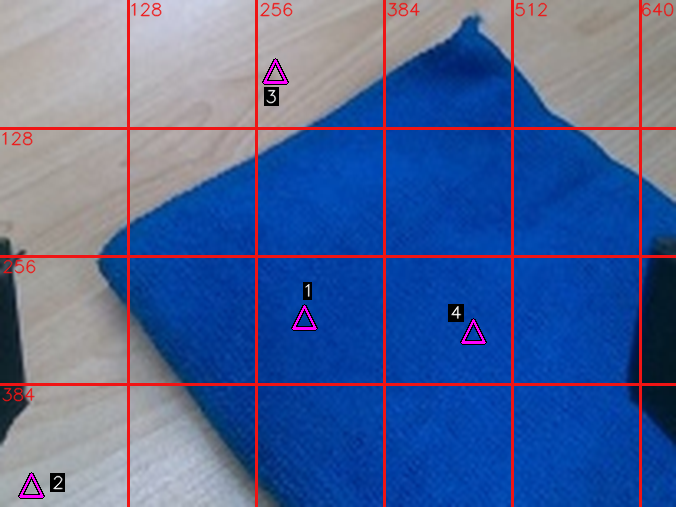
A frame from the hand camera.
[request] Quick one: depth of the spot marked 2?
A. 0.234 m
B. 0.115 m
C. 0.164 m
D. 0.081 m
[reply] C
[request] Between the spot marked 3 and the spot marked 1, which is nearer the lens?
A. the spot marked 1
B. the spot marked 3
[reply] A
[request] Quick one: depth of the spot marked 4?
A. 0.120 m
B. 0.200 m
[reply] B
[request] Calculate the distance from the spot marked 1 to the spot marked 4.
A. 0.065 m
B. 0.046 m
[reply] B
